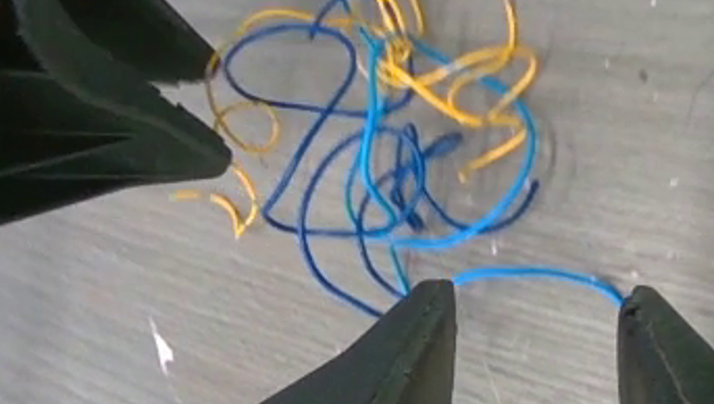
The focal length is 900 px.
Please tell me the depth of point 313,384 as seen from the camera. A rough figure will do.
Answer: About 10 centimeters
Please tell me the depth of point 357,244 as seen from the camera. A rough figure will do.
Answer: About 31 centimeters
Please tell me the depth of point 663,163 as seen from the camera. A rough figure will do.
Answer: About 23 centimeters
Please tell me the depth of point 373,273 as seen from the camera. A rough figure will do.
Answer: About 30 centimeters
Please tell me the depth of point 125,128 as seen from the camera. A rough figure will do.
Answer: About 26 centimeters
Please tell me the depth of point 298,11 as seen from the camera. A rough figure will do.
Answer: About 33 centimeters
